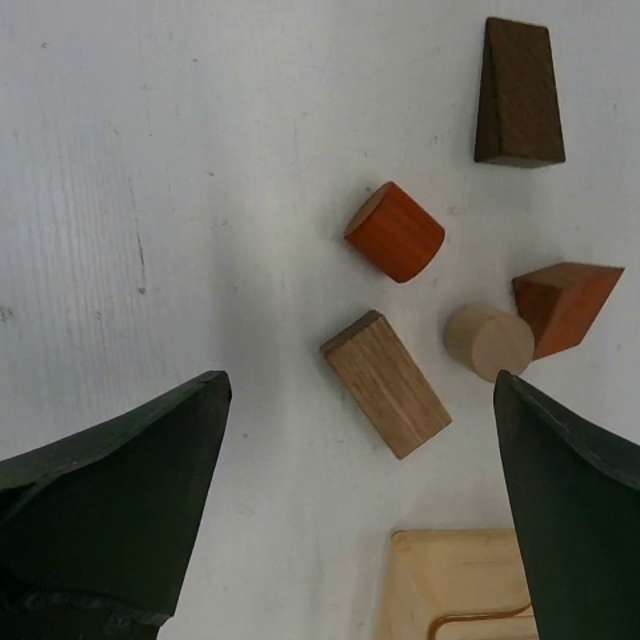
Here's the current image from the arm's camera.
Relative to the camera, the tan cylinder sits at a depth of 8.3 in.
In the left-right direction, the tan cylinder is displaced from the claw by 1.9 in right.
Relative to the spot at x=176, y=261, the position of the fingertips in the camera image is lower.
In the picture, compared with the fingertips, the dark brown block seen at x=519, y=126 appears higher.
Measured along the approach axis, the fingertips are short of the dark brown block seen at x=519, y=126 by 4.4 in.
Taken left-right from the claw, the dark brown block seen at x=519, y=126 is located 2.4 in right.
